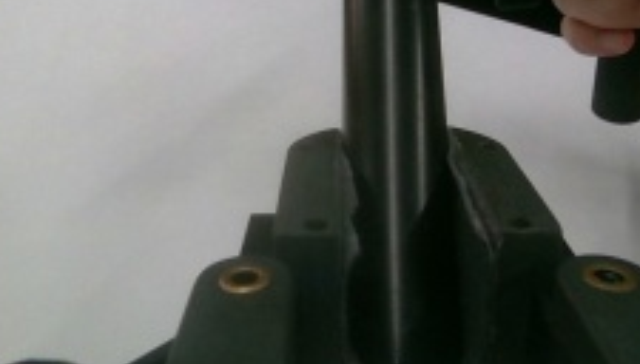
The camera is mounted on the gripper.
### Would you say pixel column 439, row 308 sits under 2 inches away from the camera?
no

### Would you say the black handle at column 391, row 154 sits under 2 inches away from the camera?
no

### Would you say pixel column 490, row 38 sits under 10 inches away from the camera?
no

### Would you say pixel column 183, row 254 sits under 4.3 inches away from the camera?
no

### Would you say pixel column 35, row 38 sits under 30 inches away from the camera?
yes

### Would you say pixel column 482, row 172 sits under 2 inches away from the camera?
no

